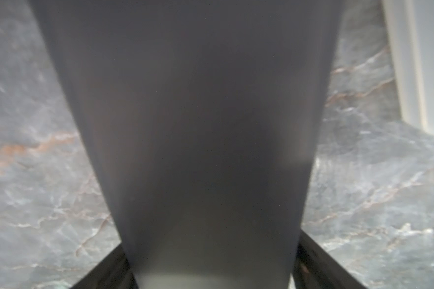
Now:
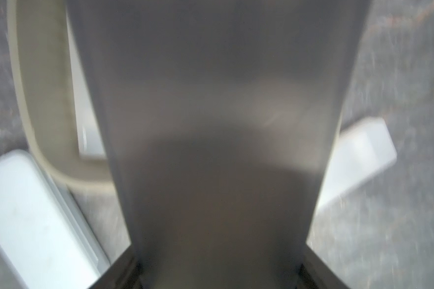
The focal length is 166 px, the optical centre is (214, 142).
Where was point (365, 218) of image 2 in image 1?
out of view
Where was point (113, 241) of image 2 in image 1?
out of view
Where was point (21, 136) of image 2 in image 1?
out of view
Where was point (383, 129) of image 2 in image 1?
out of view
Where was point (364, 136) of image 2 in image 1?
out of view
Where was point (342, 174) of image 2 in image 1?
out of view
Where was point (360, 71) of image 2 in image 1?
out of view
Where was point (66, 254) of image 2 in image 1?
out of view
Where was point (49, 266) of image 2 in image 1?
out of view
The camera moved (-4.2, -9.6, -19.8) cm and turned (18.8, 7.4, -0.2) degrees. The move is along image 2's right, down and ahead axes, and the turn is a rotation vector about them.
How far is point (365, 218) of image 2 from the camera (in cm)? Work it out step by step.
Same point in image 1: out of view, so can't triangulate
Estimated depth: about 29.3 cm
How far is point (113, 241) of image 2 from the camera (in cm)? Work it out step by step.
Same point in image 1: out of view, so can't triangulate
Estimated depth: about 25.4 cm
